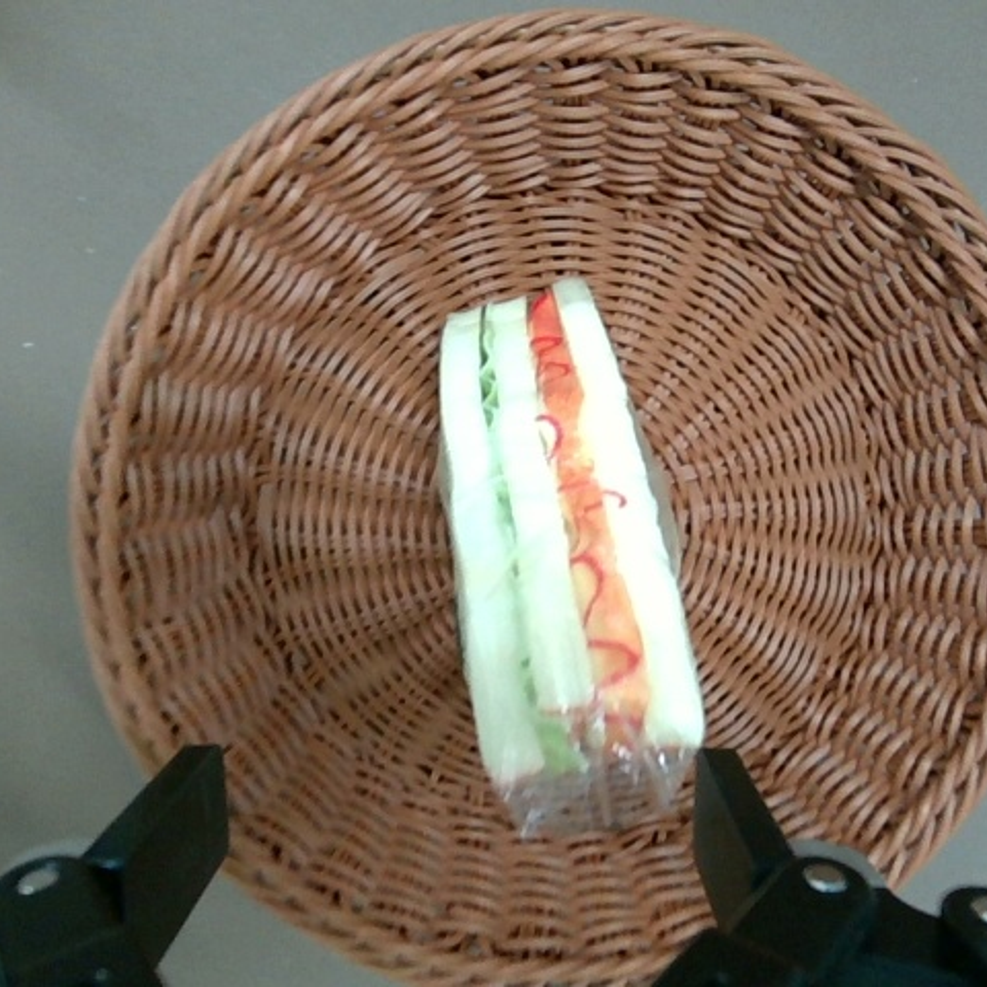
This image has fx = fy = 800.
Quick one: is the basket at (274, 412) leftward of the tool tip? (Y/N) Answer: Y
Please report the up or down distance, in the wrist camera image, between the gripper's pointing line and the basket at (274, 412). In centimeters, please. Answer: 6.5 cm up
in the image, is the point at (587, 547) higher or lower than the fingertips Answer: higher
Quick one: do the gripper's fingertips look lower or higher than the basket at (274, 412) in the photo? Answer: lower
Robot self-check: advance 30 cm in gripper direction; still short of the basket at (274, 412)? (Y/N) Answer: N
